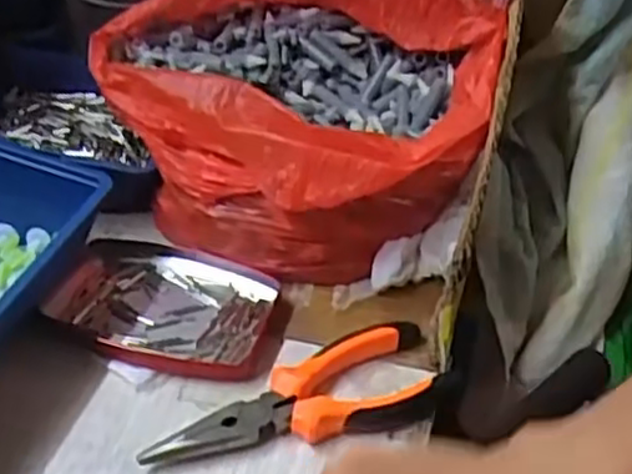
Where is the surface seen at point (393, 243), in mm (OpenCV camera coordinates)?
(46, 4, 489)

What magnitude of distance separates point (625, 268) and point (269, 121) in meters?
0.273

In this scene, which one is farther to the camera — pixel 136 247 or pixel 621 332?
pixel 621 332

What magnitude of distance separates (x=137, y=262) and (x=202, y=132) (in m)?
0.094

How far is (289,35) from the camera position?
57.9cm

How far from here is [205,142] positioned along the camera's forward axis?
460 millimetres

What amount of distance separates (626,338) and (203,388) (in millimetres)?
315

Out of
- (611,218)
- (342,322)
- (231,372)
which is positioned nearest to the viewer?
(231,372)

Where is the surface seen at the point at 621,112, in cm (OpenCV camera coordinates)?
(20.1, -8.2, 53.5)

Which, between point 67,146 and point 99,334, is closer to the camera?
point 99,334

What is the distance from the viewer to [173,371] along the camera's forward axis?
1.409 feet

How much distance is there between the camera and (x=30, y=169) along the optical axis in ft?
1.557

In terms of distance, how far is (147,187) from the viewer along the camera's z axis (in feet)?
1.789

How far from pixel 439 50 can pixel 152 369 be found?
273mm

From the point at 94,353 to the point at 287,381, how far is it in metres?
0.109

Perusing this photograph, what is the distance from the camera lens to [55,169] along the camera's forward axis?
47.1 cm

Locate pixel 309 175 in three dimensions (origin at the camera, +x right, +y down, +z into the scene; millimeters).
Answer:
(-3, -33, 437)

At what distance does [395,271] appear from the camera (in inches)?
18.88

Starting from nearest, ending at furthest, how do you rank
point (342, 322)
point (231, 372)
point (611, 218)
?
point (231, 372)
point (342, 322)
point (611, 218)

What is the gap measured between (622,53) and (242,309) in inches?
11.41

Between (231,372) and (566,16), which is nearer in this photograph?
(231,372)

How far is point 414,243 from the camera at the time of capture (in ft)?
1.629

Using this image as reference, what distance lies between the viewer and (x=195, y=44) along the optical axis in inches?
21.61
